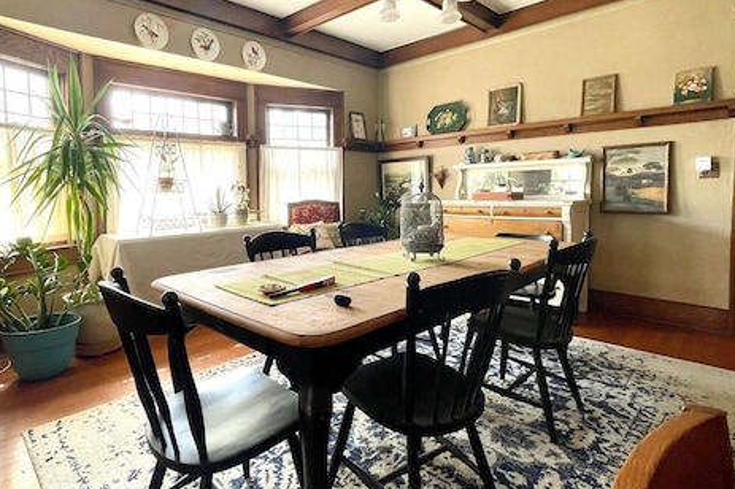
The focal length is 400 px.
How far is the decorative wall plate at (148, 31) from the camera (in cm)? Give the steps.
Opposite edges: (150, 12), (150, 49)
True size: about 29.2 cm
Apparent size = 49 - 12 = 37 px
Depth = focal length * true size / apparent size = 400 * 29.2 / 37 = 315.7 cm
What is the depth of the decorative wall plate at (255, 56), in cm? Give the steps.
Opposite edges: (253, 40), (253, 71)
True size: about 30.2 cm
Apparent size = 71 - 40 = 31 px
Depth = focal length * true size / apparent size = 400 * 30.2 / 31 = 389.7 cm
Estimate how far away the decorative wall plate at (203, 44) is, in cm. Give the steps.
Opposite edges: (205, 27), (205, 61)
True size: about 29.5 cm
Apparent size = 61 - 27 = 34 px
Depth = focal length * true size / apparent size = 400 * 29.5 / 34 = 347.1 cm
